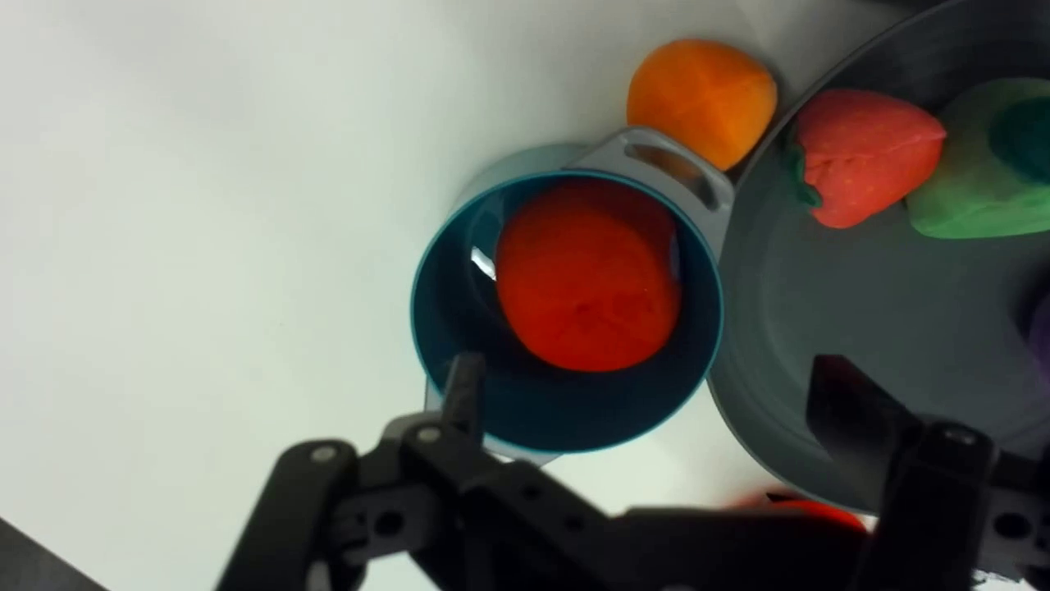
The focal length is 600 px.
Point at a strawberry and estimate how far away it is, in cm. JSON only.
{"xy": [869, 152], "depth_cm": 22.2}
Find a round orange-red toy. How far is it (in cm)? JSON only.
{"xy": [591, 280], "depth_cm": 21.9}
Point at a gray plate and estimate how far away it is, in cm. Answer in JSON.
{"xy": [828, 304], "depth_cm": 29.5}
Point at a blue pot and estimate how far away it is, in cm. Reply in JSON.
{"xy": [566, 423], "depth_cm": 24.9}
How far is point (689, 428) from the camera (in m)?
0.335
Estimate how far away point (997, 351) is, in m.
0.303
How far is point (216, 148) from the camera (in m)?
0.276
